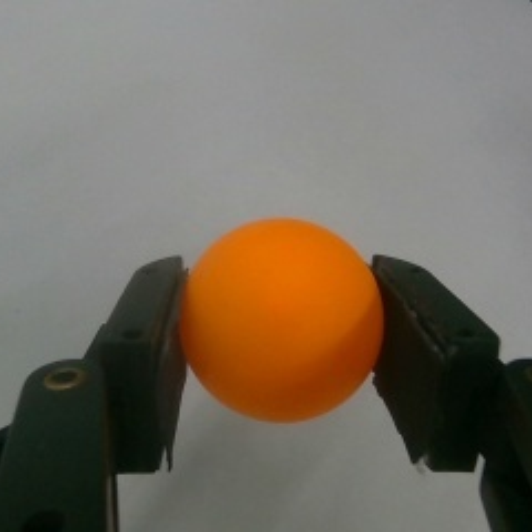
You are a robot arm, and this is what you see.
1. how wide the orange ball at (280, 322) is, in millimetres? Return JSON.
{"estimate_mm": 35}
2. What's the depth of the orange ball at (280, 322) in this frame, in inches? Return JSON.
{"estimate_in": 2.7}
